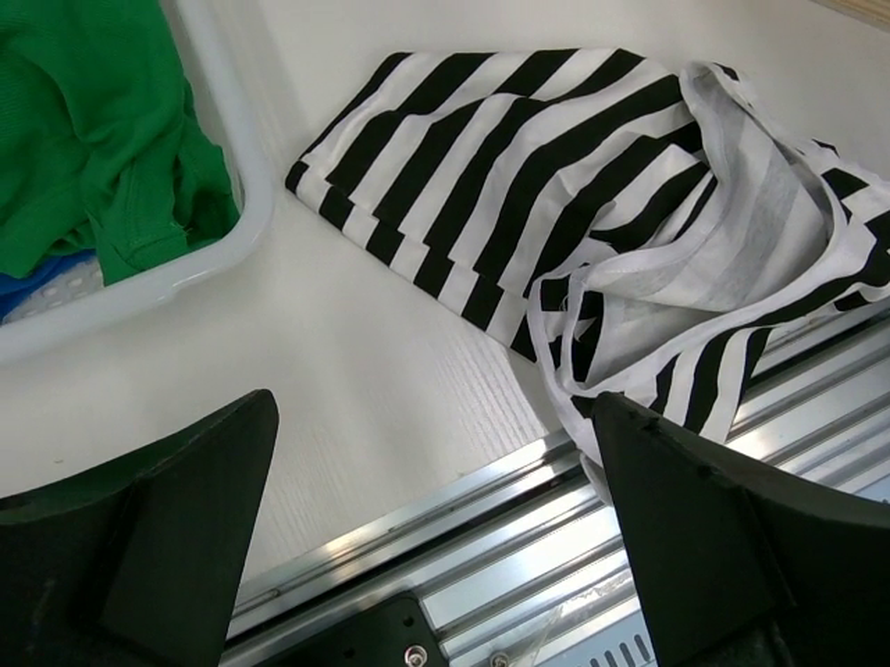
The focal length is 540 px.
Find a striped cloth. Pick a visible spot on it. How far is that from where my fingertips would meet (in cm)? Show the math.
Where the fingertips would meet: pixel (440, 409), depth ~ 14.9 cm
Striped cloth: pixel (609, 209), depth ~ 32.4 cm
Forward = object depth - fingertip depth = 32.4 - 14.9 = 17.5 cm
Right of the fingertips ~ 10.0 cm
Down from the fingertips ~ -9.7 cm
Distance = sqrt(forward**2 + right**2 + down**2) = sqrt(17.5**2 + 10.0**2 + (-9.7)**2) = 22.4 cm
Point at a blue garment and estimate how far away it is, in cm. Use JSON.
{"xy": [17, 291], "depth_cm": 32.6}
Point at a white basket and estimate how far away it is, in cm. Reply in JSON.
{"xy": [73, 306], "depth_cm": 24.6}
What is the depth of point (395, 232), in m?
0.361
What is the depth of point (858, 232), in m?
0.303
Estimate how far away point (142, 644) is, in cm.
8.4
